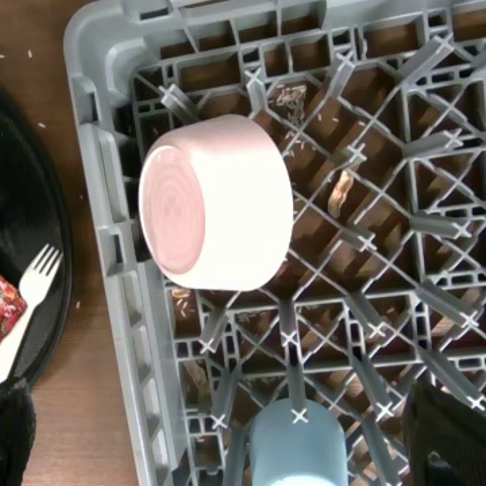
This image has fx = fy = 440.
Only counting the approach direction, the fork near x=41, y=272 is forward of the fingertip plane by 265 mm.
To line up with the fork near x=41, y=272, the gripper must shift left.
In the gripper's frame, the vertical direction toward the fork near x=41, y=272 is down.
